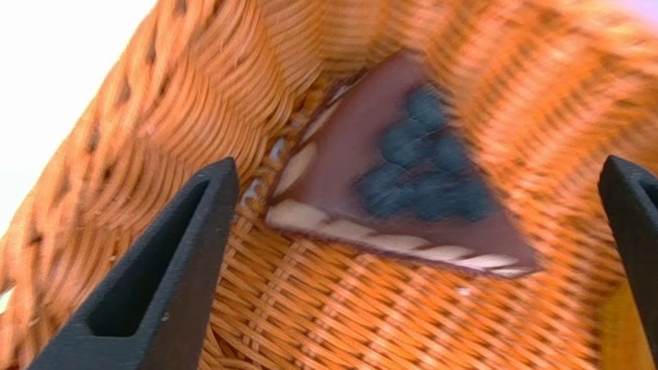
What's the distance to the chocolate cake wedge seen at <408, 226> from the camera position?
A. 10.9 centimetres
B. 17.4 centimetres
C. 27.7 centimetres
B.
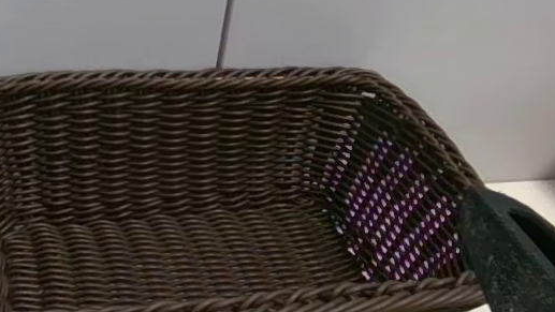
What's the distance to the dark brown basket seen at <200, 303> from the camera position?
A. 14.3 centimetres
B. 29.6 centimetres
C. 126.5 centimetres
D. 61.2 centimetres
B.
